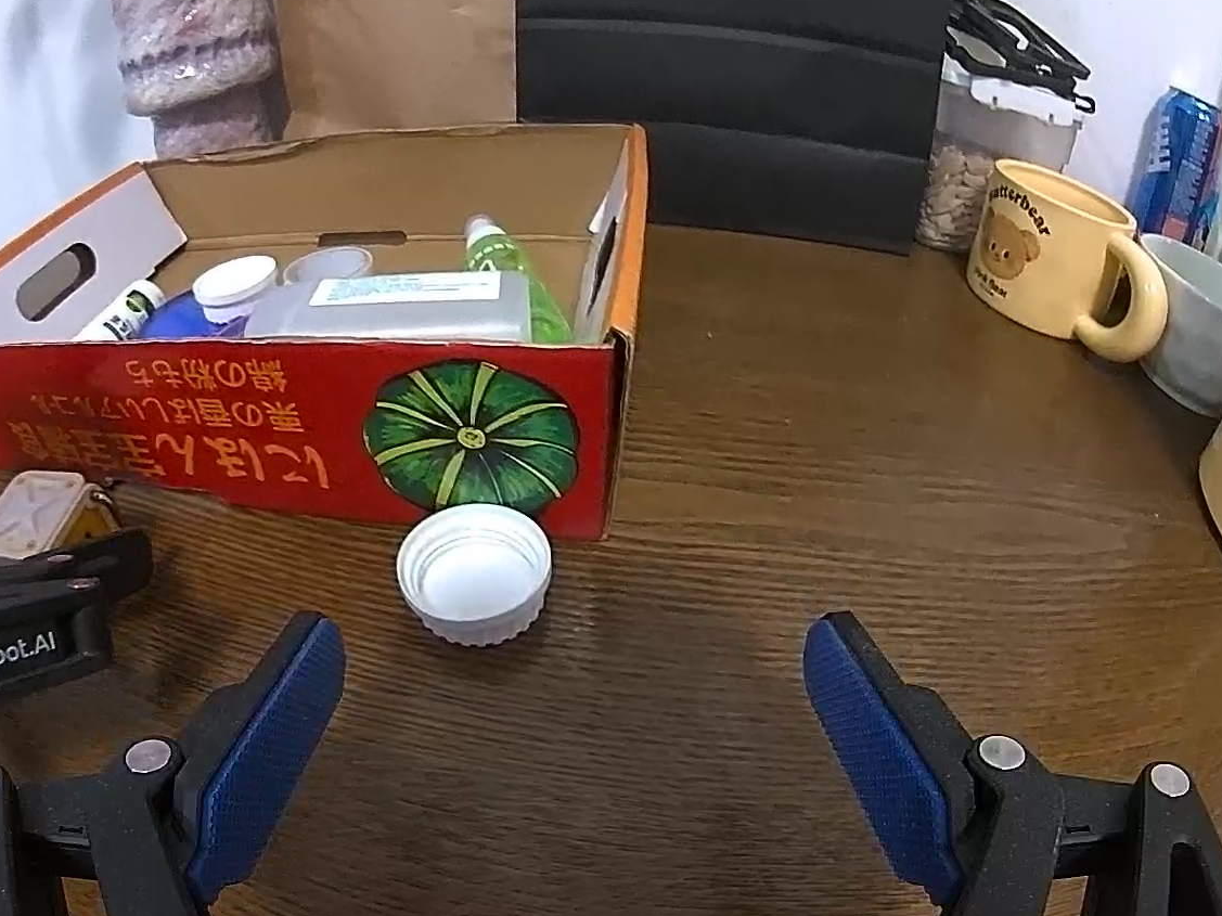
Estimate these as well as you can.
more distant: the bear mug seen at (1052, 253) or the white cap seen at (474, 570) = The bear mug.
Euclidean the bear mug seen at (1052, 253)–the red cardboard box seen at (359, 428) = 33.7 cm.
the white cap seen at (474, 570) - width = 4.0 cm.
